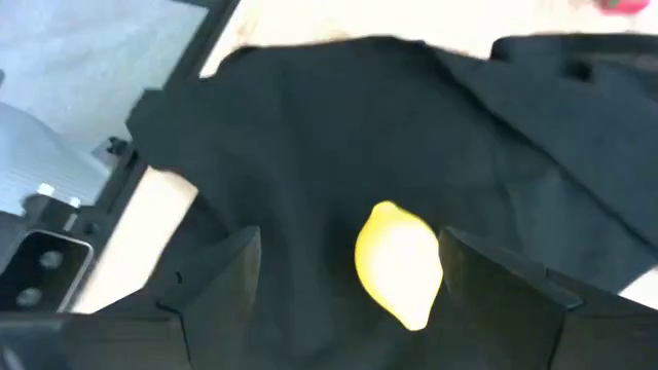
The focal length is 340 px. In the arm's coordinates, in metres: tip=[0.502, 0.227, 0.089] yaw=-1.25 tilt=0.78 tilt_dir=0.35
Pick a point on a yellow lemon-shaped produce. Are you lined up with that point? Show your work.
Yellow lemon-shaped produce: at (399, 261)
Going straight down, the gripper lands at: (351, 277)
Error right in the image ~ 0.021 m
Error up in the image ~ 0.003 m
Image right, in the arm's axes = (cos(yaw), sin(yaw)) = (cos(-1.25), sin(-1.25)) = (0.315, -0.949)
Image up, in the arm's axes = (-sin(yaw), cos(yaw)) = (0.949, 0.315)
Move = error right * image right + error up * image up = 0.021 * (0.315, -0.949) + 0.003 * (0.949, 0.315) = (0.009, -0.019) m
New position = tip + move = (0.502, 0.227) + (0.009, -0.019) = (0.511, 0.208) m
Length of the move = sqrt(0.009**2 + (-0.019)**2) = 0.021 m
Lined up (within 0.02 m)? 0.021 >= 0.02, so no
